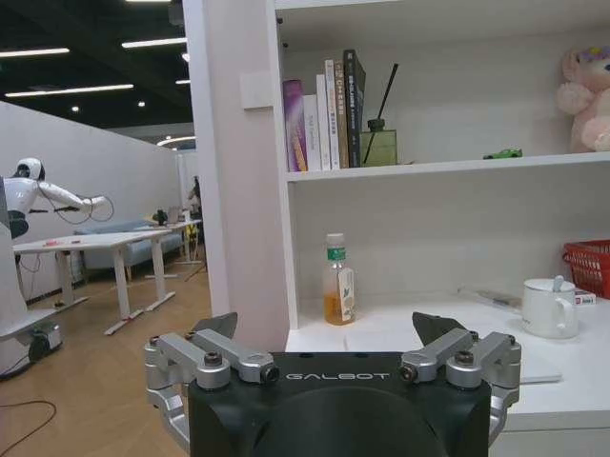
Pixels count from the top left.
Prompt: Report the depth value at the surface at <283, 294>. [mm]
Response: 1073mm

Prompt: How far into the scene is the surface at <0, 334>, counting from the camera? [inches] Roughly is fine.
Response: 88in

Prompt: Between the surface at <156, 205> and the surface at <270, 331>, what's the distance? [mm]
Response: 5831mm

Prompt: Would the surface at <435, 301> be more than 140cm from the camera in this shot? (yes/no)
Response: no

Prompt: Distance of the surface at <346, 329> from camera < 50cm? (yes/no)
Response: no

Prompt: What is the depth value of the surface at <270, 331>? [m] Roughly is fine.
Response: 1.09m

